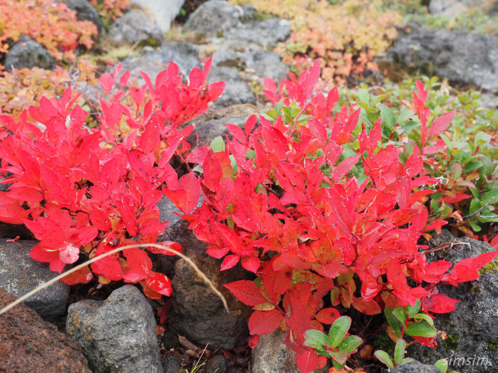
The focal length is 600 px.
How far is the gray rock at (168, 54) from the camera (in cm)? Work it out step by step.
Edge pixels: (145, 54), (200, 67)
Actual span ≈ 14.1 cm
Apparent span = √((200 - 145)² + (67 - 54)²) = 57 px
Depth = focal length × actual span / apparent span = 600 × 14.1 / 57 = 148.4 cm
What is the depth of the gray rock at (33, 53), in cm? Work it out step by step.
Edge pixels: (4, 63), (55, 63)
Actual span ≈ 9.4 cm
Apparent span = 55 - 4 = 51 px
Depth = focal length × actual span / apparent span = 600 × 9.4 / 51 = 110.6 cm
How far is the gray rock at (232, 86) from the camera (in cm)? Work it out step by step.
Edge pixels: (212, 65), (255, 102)
Actual span ≈ 10.1 cm
Apparent span = √((255 - 212)² + (102 - 65)²) = 57 px
Depth = focal length × actual span / apparent span = 600 × 10.1 / 57 = 106.3 cm
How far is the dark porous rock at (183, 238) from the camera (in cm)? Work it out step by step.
Edge pixels: (161, 198), (204, 253)
Actual span ≈ 5.8 cm
Apparent span = √((204 - 161)² + (253 - 198)²) = 70 px
Depth = focal length × actual span / apparent span = 600 × 5.8 / 70 = 49.7 cm
